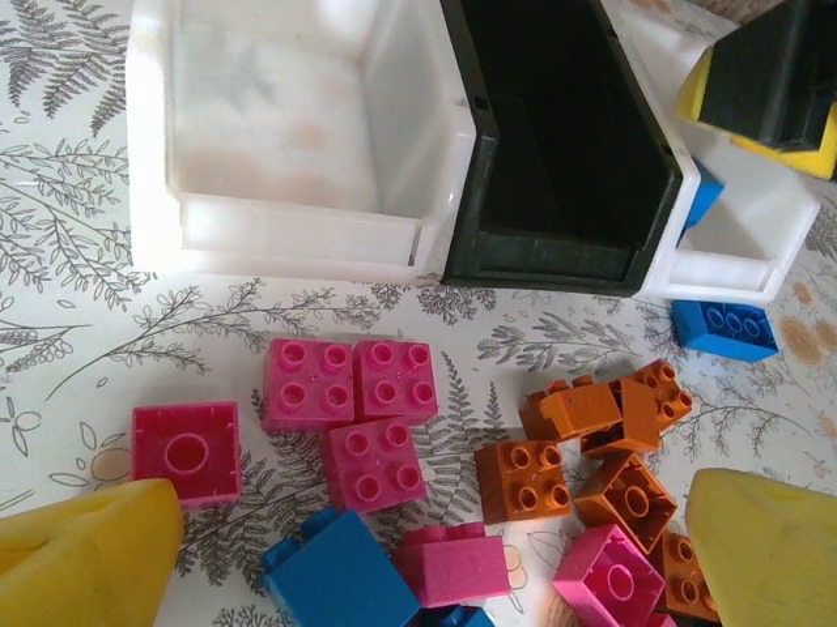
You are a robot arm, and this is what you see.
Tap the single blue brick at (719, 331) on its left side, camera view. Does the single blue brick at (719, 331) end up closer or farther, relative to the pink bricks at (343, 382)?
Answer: Farther
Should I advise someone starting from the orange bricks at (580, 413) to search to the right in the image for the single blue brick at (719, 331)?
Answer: Yes
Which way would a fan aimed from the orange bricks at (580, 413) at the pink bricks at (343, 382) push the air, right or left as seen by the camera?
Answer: Left
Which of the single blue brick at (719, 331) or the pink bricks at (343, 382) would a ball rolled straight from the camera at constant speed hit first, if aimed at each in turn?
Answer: The pink bricks
